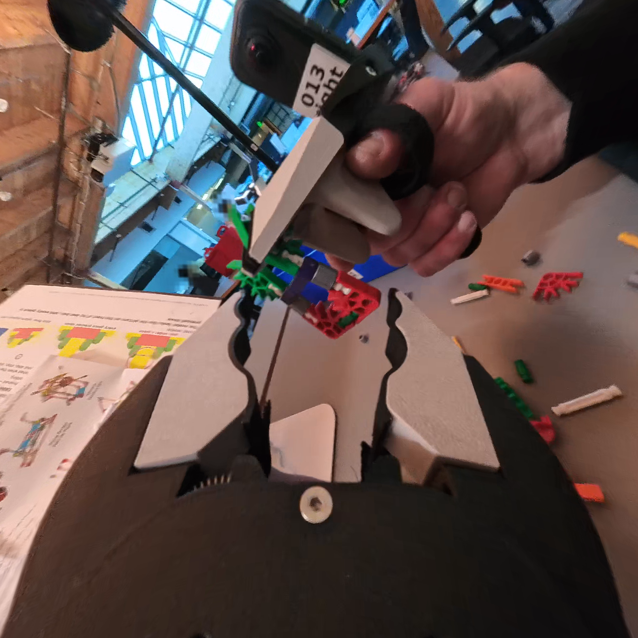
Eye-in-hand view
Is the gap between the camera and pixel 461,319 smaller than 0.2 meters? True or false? False
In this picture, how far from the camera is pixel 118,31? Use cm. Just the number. 301.9
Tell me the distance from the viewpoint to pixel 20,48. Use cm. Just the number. 262.8
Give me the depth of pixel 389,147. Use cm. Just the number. 11.8
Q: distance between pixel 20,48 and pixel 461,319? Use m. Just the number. 4.703
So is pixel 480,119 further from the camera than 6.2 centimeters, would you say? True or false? True
